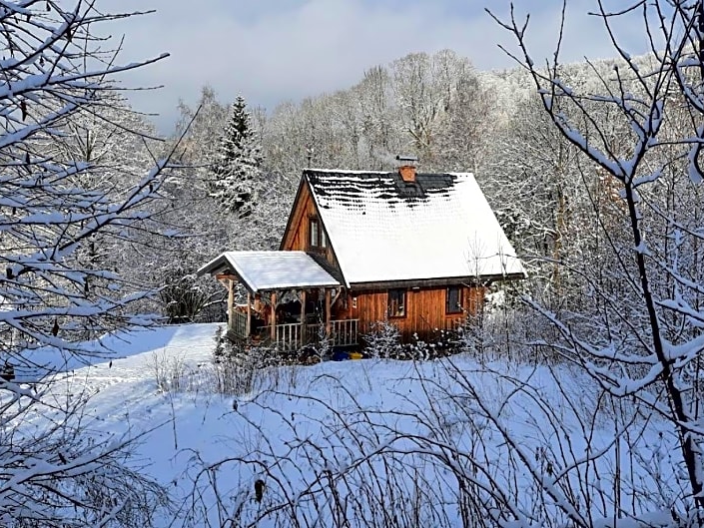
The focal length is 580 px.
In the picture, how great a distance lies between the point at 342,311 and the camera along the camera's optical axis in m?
16.2

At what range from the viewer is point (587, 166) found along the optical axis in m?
18.4

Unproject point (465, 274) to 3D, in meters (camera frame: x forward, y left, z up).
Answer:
(16.26, -3.20, -0.31)

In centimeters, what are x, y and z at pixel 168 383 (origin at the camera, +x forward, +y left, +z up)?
(932, 293, -191)

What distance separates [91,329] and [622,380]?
98.0 inches

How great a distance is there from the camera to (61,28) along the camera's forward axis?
1.96 m

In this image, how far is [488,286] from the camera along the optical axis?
17169 millimetres

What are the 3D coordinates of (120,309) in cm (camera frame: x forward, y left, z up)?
(293, 116, -23)

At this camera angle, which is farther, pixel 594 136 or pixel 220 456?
pixel 594 136

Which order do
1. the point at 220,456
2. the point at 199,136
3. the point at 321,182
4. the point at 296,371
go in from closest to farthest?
the point at 220,456 < the point at 296,371 < the point at 321,182 < the point at 199,136

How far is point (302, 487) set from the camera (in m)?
4.89

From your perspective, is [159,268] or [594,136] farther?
[159,268]

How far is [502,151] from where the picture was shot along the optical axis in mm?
23900

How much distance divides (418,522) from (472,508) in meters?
0.33

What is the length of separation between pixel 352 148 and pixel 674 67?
3922 centimetres

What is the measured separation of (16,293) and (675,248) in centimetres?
282

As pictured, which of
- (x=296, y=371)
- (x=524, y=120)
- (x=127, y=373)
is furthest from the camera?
(x=524, y=120)

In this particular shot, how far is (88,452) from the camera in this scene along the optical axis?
326 centimetres

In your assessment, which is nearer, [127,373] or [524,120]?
[127,373]

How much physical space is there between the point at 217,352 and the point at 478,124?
21.4 metres

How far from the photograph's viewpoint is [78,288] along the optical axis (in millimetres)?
2949

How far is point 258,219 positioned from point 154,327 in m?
23.7

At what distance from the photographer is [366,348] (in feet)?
50.2
